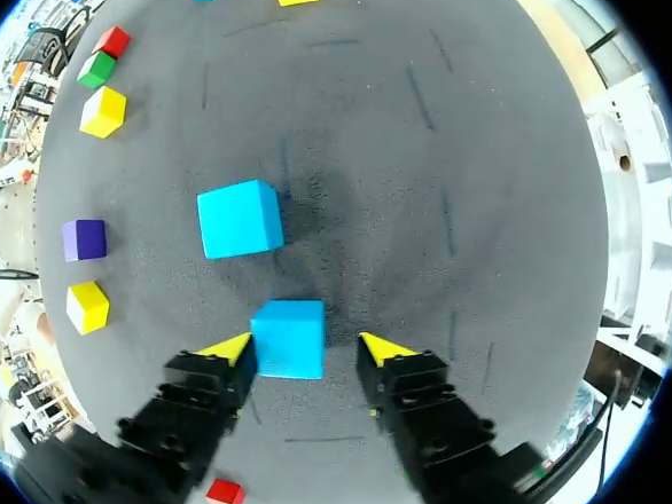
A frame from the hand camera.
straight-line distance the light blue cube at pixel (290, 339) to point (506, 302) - 128 mm
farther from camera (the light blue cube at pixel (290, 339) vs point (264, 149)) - point (264, 149)
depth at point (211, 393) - 59 mm
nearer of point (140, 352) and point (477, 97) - point (477, 97)
